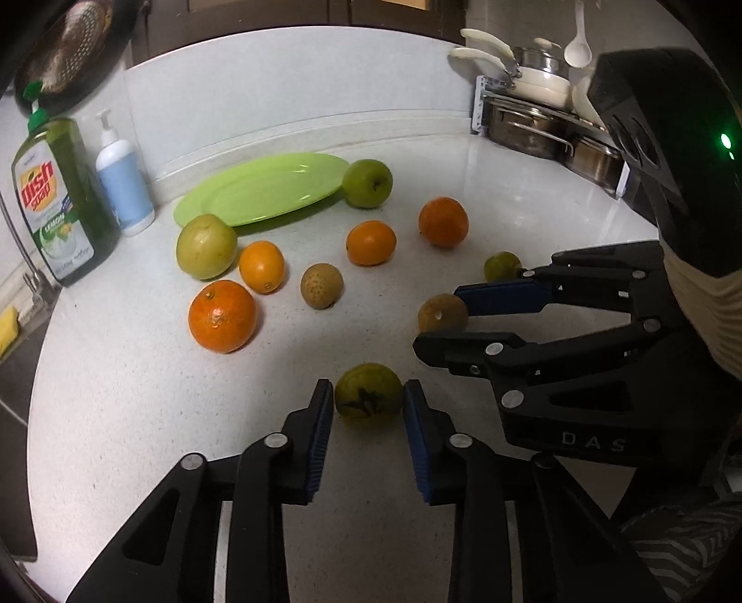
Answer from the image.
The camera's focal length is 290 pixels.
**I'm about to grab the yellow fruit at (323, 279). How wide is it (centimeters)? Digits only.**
2.7

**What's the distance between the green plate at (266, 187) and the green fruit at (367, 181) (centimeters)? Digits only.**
15.3

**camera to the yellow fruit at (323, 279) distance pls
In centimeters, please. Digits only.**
16.4

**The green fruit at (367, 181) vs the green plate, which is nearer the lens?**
green fruit

